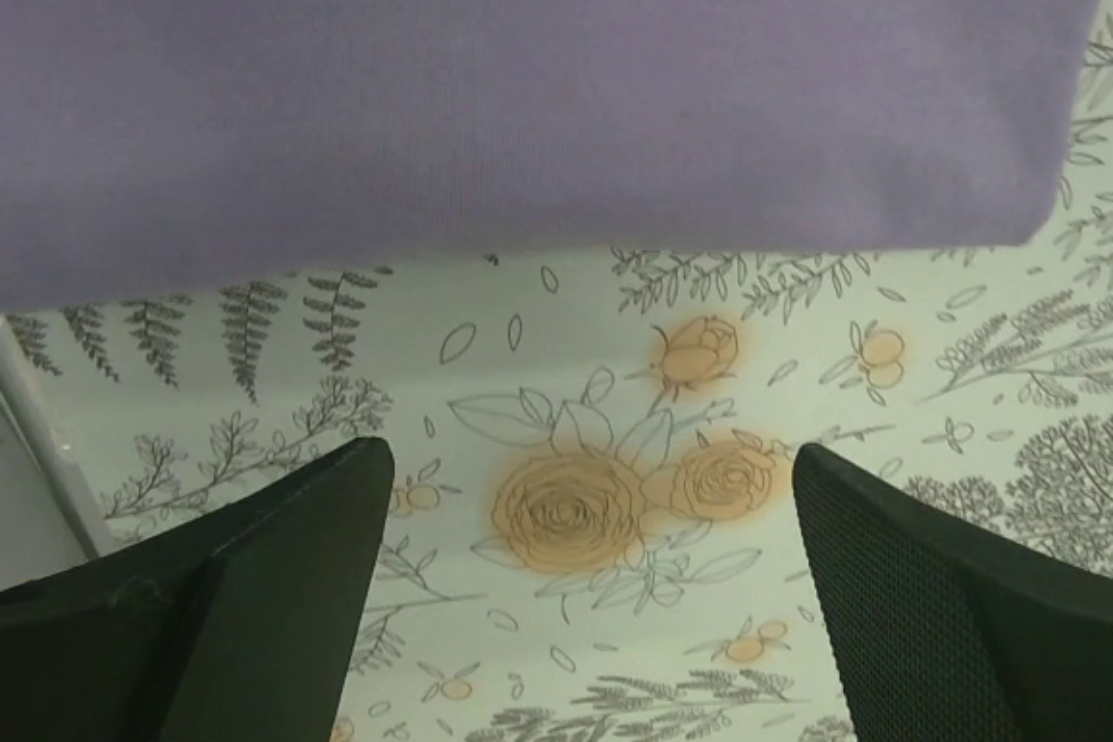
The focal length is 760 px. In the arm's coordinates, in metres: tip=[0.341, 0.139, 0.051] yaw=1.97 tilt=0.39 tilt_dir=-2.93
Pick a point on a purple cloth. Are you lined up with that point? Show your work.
Purple cloth: at (251, 87)
Spot straight below the gripper: (577, 375)
Offset right in the image ≈ -0.062 m
Offset up in the image ≈ 0.065 m
Image right, in the arm's axes = (cos(yaw), sin(yaw)) = (cos(1.97), sin(1.97)) = (-0.389, 0.921)
Image up, in the arm's axes = (-sin(yaw), cos(yaw)) = (-0.921, -0.389)
Move = offset right × image right + offset up × image up = -0.062 × (-0.389, 0.921) + 0.065 × (-0.921, -0.389) = (-0.036, -0.082) m
New position = tip + move = (0.341, 0.139) + (-0.036, -0.082) = (0.305, 0.057) m
Length of the move = √((-0.036)² + (-0.082)²) = 0.090 m
Lined up (within 0.02 m)? 0.090 ≥ 0.02, so no
